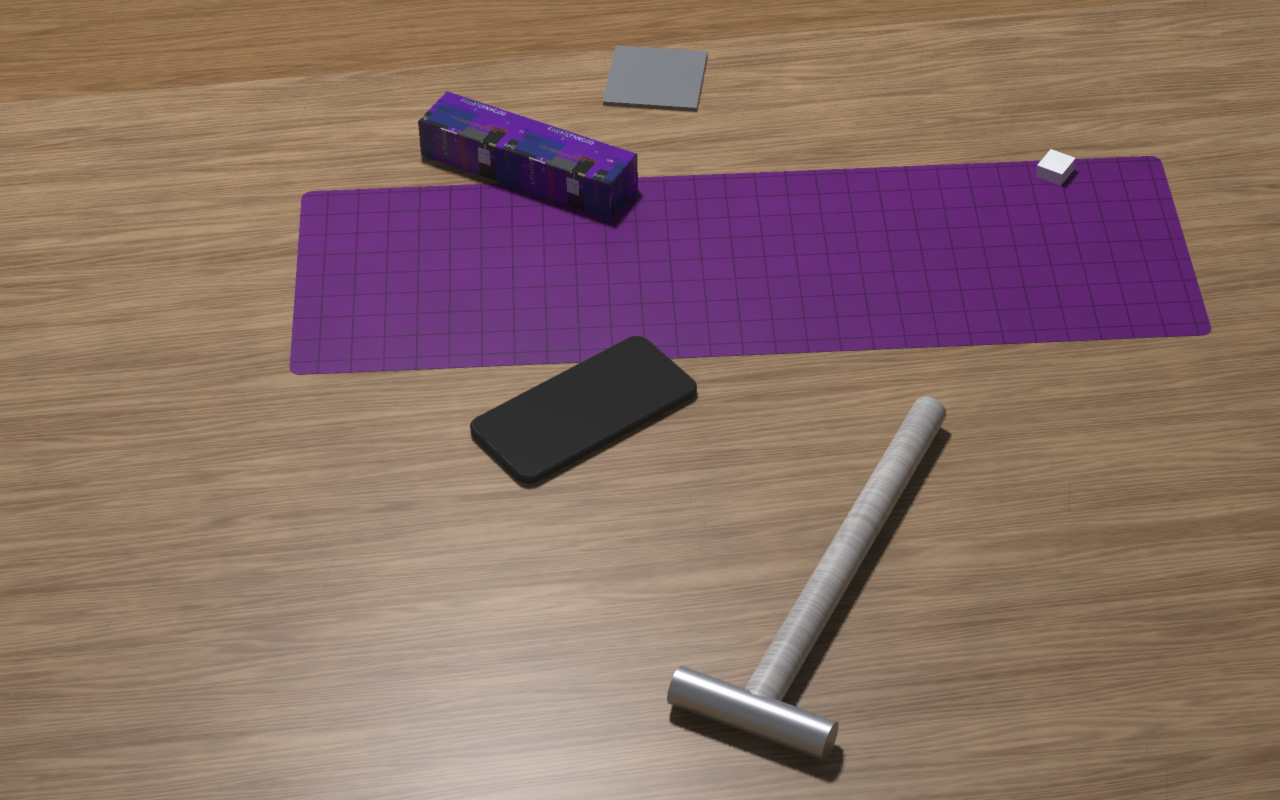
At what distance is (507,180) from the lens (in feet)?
7.040

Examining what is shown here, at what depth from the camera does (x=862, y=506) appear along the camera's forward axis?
6.075ft

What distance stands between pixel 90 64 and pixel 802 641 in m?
2.101

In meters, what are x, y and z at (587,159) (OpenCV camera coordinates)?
(-0.041, -0.190, 2.113)

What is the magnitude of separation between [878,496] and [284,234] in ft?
1.801

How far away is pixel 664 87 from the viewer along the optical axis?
223.3 centimetres

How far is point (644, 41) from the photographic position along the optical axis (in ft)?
11.844

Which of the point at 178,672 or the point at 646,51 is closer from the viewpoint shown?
the point at 178,672

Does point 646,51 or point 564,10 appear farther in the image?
point 564,10

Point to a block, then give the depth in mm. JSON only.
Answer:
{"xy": [1055, 167], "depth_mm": 2136}

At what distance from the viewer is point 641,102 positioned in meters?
2.219

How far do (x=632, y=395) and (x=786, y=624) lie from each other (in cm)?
25.8

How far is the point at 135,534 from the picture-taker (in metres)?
1.878

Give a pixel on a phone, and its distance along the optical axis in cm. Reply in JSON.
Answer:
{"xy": [582, 409], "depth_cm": 195.0}

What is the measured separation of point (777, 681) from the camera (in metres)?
1.742

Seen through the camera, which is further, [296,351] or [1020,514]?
[296,351]

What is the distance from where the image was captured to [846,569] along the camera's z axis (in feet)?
5.953

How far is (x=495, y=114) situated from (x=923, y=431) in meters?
0.477

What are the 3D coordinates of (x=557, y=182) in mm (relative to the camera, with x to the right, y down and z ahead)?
(-65, -172, 2118)
